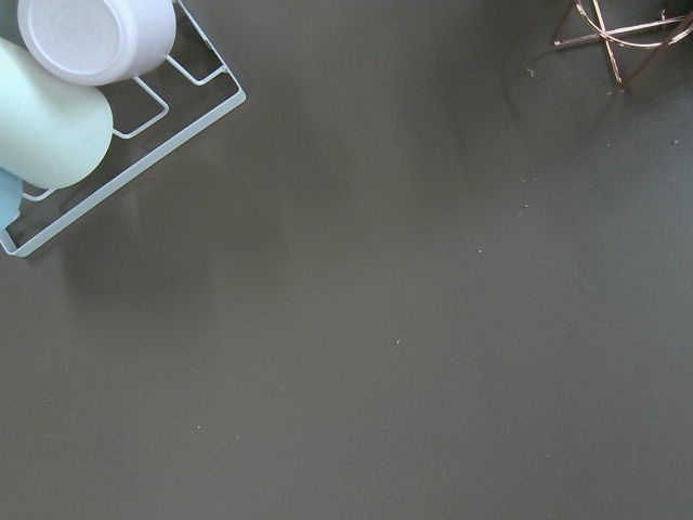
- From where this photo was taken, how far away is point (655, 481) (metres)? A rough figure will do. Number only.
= 0.35
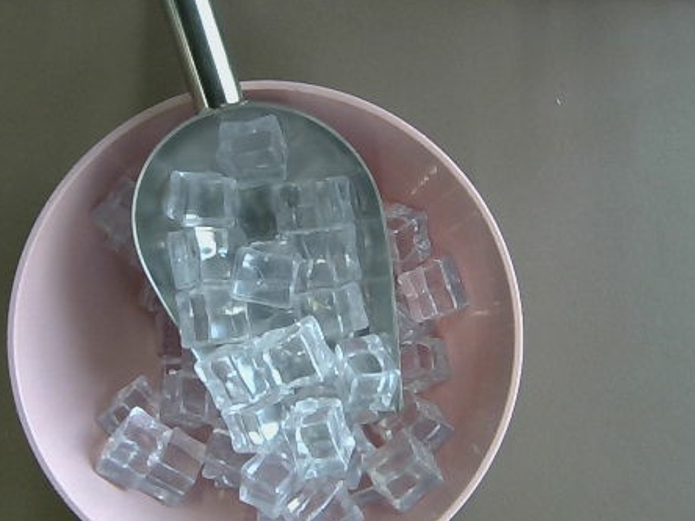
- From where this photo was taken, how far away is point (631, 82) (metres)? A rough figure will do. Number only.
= 0.39
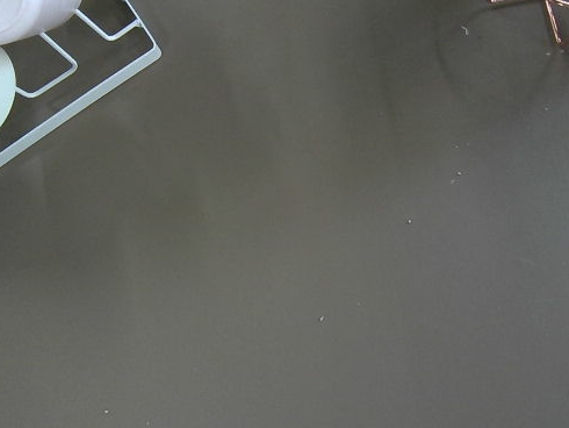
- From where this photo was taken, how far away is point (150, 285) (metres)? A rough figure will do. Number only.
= 0.39
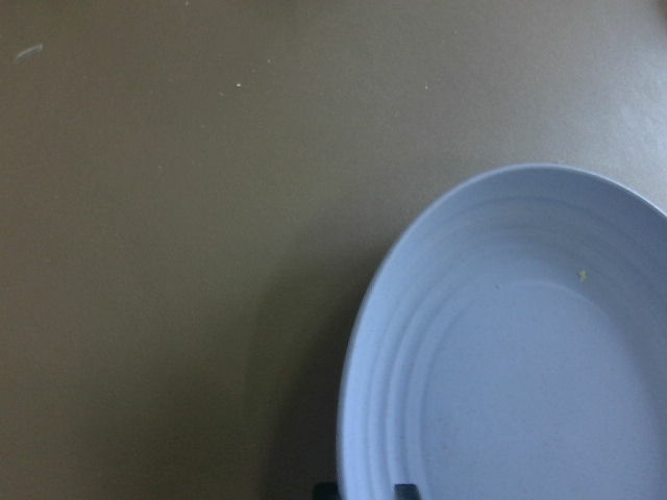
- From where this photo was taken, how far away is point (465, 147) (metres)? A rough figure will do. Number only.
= 0.24
